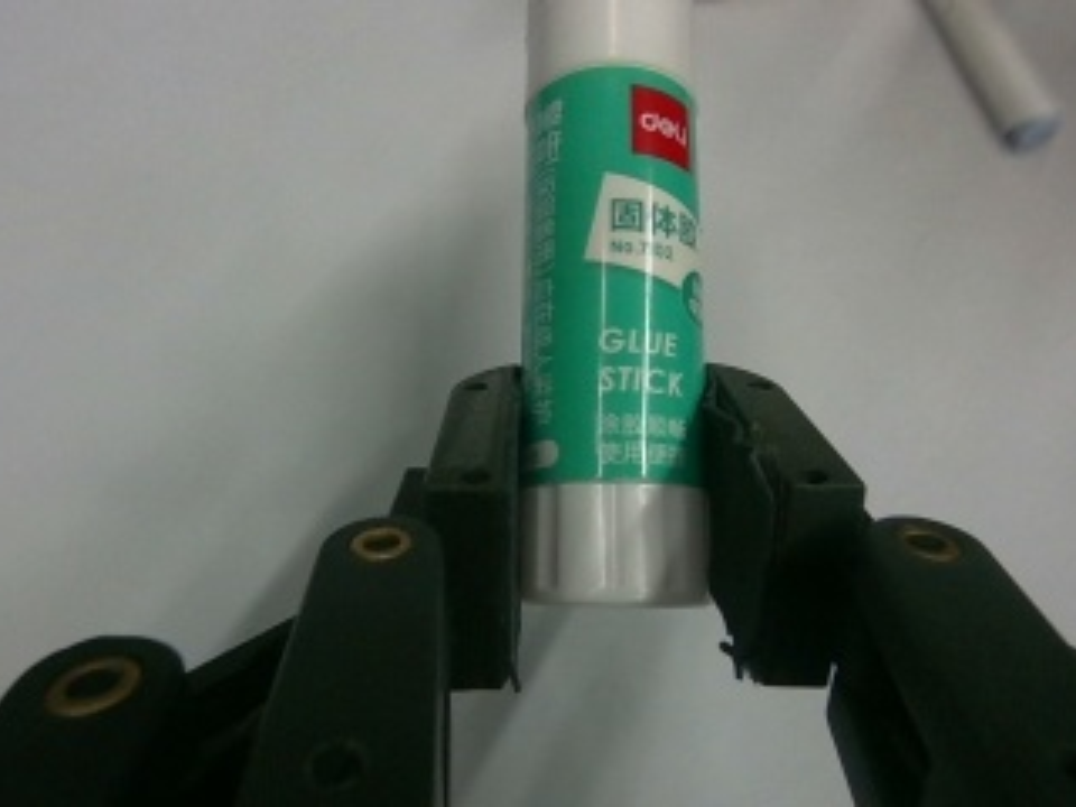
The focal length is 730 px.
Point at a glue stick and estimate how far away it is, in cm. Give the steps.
Position in the image: (613, 331)
Opposite edges: (526, 302), (697, 302)
Span in pixels = 697 - 526 = 171 px
Actual span ≈ 2.0 cm
Depth = focal length · actual span / span in pixels = 730 · 2.0 / 171 = 8.5 cm
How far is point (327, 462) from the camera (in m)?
0.143
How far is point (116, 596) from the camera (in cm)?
12.8
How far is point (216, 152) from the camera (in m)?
0.173
